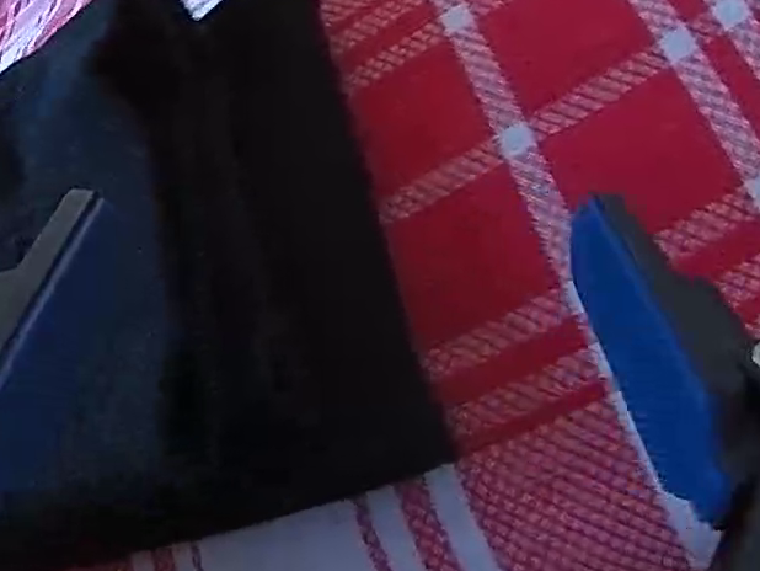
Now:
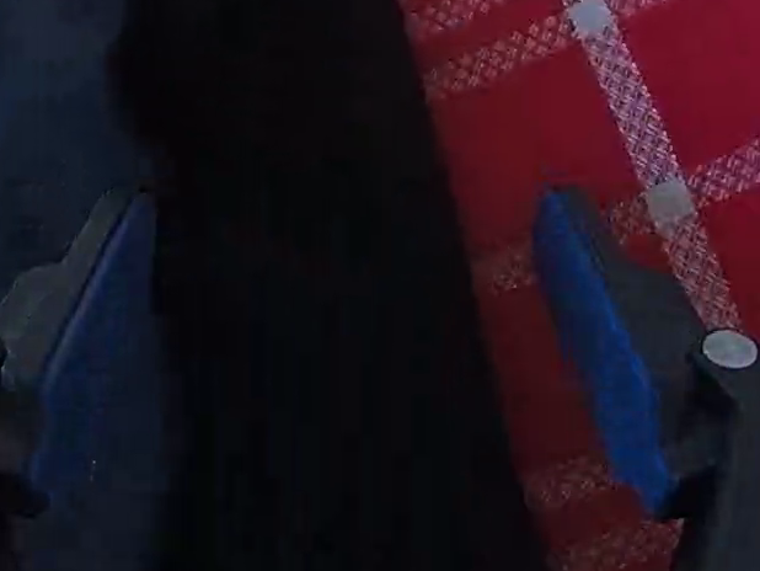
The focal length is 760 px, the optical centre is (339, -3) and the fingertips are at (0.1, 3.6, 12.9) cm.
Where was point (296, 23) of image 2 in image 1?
[245, 51]
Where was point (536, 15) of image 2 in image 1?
[419, 23]
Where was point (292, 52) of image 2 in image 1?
[238, 65]
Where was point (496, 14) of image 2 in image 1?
[391, 27]
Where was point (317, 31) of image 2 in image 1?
[256, 50]
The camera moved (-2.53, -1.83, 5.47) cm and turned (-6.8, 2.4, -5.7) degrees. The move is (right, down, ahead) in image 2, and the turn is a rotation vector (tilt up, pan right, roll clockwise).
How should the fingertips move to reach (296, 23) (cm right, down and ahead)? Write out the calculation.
Same point in image 1: (245, 51)
Lens distortion: small
Without the rotation = (245, 51) rotated by (6.8, -2.4, 5.7) degrees = (212, -50)
Shift in x = 212 − 296 = -84 px
Pixels from centre = 212 − 339 = -127 px
Depth = (focal length × move right − pixels from centre × move ahead) / shift = (760 × (-2.53) − (-127) × 5.47) / (-84) = (-1922.8 − (-694.69)) / (-84) = -1228.11 / (-84) = 14.6 cm
Right of the camera = (x − centre x) × depth / focal length = (296 − 339) × 14.6 / 760 = -0.8 cm
Down from the camera = (y − centre y) × depth / focal length = (23 − (-3)) × 14.6 / 760 = 0.5 cm
From the fingertips = (right, down, depth) − fingertips = (-0.8, 0.5, 14.6) − (0.1, 3.6, 12.9) = (-0.9, -3.1, 1.7) cm
Between the fingers? no
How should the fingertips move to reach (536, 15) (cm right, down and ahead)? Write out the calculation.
Same point in image 1: (419, 23)
Lens distortion: small
Without the rotation = (419, 23) rotated by (6.8, -2.4, 5.7) degrees = (389, -61)
Shift in x = 389 − 536 = -147 px
Pixels from centre = 389 − 339 = 50 px
Depth = (focal length × move right − pixels from centre × move ahead) / shift = (760 × (-2.53) − 50 × 5.47) / (-147) = (-1922.8 − 273.5) / (-147) = -2196.3 / (-147) = 14.9 cm
Right of the camera = (x − centre x) × depth / focal length = (536 − 339) × 14.9 / 760 = 3.9 cm
Down from the camera = (y − centre y) × depth / focal length = (15 − (-3)) × 14.9 / 760 = 0.4 cm
From the fingertips = (right, down, depth) − fingertips = (3.9, 0.4, 14.9) − (0.1, 3.6, 12.9) = (3.8, -3.2, 2.0) cm
Between the fingers? no
